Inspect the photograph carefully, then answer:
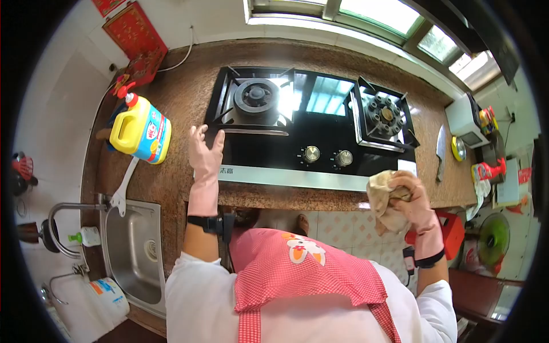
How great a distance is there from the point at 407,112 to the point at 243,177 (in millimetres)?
580

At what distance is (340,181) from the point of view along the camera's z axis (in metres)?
0.460

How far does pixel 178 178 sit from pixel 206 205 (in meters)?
0.209

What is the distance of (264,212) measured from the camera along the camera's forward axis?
1.160m

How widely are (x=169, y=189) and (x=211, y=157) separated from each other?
0.231m

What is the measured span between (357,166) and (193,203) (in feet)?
3.665

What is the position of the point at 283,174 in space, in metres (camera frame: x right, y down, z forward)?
(0.013, -0.012, 0.457)

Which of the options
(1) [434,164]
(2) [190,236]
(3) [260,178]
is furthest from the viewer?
(1) [434,164]

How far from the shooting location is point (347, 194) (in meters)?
0.474

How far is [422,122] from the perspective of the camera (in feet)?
1.741

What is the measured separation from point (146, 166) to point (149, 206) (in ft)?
0.440

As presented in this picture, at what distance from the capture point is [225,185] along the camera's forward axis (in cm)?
46.9

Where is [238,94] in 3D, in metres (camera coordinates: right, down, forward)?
(-0.115, -0.239, 0.442)

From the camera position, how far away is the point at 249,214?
1.062 metres

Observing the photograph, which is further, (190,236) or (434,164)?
(434,164)

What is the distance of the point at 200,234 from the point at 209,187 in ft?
0.325

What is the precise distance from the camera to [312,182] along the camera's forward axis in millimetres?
456

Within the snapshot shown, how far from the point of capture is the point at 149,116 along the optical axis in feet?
1.112

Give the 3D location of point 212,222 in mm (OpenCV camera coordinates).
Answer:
(-144, 95, 350)

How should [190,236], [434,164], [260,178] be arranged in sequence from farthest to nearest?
[434,164] → [260,178] → [190,236]

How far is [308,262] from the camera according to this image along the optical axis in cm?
21.7
